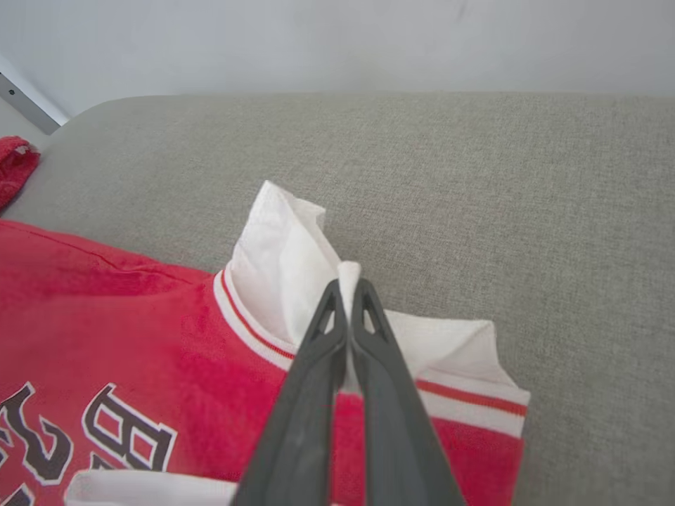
Farther one, the spot at (514, 301) or the spot at (565, 417)?

The spot at (514, 301).

Using depth, how far is the spot at (640, 485) from the spot at (608, 157)? No need to be exact.

About 17 centimeters.

Could you estimate how far the spot at (608, 157) is from the camera? No need to be exact.

About 19 centimeters.

